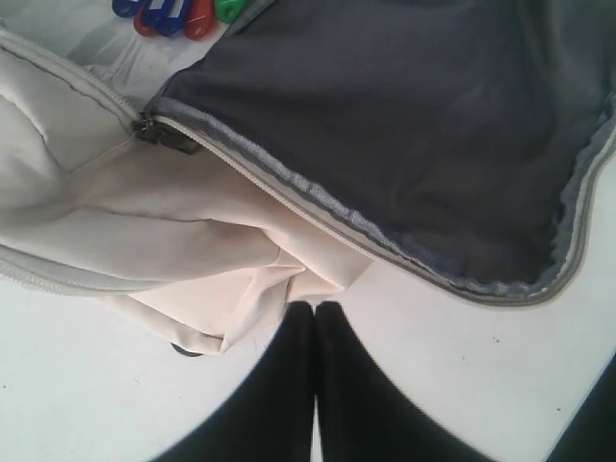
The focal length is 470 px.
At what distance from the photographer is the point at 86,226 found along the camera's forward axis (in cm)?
18.3

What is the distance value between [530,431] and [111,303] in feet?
0.86

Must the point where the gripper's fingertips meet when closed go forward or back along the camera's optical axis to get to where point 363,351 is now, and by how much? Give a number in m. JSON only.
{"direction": "back", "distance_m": 0.028}

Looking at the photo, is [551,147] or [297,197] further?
[551,147]

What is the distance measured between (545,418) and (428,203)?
0.428 ft

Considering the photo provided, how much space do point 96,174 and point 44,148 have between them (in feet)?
0.08

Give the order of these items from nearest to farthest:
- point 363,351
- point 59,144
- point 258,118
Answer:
point 363,351
point 59,144
point 258,118

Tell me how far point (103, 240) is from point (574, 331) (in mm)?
251

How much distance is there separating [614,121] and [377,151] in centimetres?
14.7

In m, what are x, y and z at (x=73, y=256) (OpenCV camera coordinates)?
(-0.086, 0.017, 0.176)

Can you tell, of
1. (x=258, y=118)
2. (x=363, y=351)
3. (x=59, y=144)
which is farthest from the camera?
(x=258, y=118)

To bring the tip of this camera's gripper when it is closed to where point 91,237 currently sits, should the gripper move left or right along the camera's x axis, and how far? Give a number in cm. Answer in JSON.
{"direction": "left", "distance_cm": 8.3}

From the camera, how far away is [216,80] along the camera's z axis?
223 millimetres

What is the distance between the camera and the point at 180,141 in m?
0.22

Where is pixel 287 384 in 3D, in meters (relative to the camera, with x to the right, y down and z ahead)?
(-0.003, 0.029, 0.079)

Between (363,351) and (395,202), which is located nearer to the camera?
(363,351)

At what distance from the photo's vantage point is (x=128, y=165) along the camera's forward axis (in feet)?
0.68

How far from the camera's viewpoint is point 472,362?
0.27 meters

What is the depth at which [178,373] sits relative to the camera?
0.30m

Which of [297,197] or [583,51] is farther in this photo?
[583,51]

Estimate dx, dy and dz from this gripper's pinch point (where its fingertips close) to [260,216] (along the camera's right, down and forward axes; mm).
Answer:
(-22, -29, 89)

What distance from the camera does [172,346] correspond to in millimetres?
302

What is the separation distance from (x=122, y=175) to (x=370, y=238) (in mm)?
111

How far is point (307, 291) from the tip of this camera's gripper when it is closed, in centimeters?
15.2

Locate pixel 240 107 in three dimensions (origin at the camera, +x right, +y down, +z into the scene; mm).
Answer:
(-32, -49, 228)

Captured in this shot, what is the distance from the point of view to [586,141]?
0.941ft

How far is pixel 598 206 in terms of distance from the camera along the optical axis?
0.29 m
